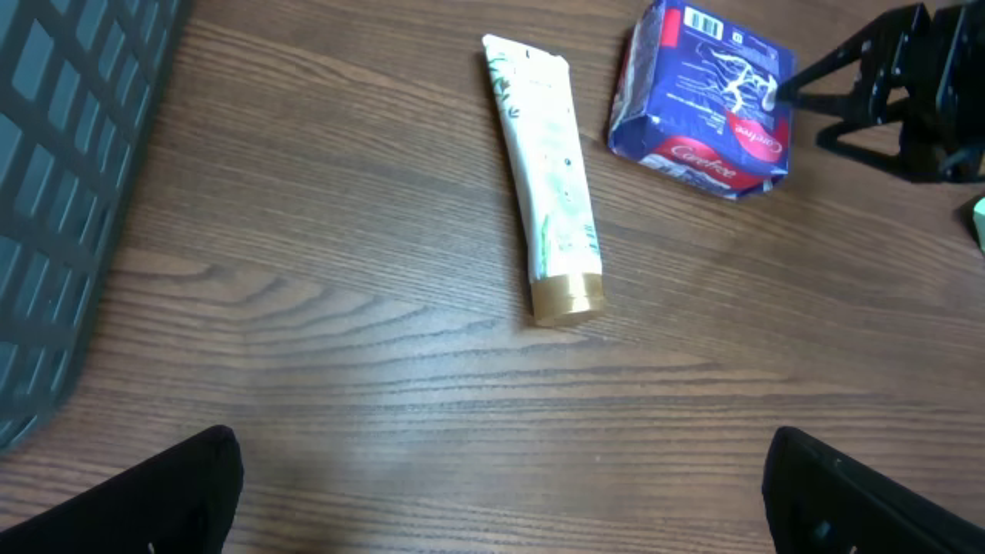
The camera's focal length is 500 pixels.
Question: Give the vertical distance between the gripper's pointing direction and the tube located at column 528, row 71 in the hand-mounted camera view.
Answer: 4.8 centimetres up

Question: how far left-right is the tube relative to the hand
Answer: 2.4 centimetres right

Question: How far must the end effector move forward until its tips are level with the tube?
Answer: 31.5 centimetres

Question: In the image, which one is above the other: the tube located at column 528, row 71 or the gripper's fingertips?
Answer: the tube located at column 528, row 71

